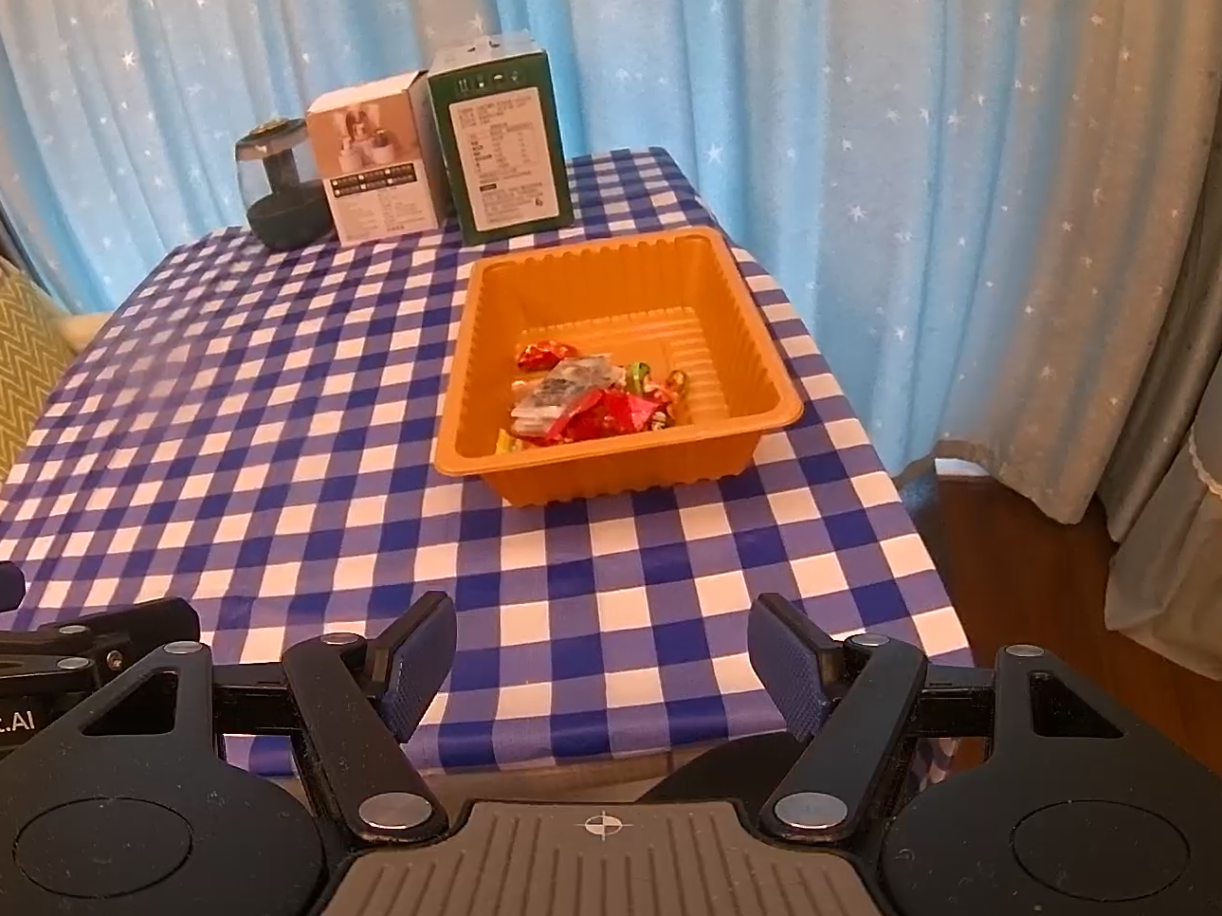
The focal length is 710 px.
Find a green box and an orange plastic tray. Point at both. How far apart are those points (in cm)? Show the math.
Green box: pixel (490, 90), depth ≈ 67.3 cm
Orange plastic tray: pixel (664, 300), depth ≈ 61.9 cm
Difference across the image ≈ 29.3 cm
Depth difference = 67.3 − 61.9 = 5.4 cm
Straight-line distance = √(difference across the image² + depth difference²) = √(29.3² + 5.4²) = 29.8 cm
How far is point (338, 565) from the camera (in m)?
0.442
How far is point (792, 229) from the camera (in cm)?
107.6
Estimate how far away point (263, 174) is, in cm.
83.6
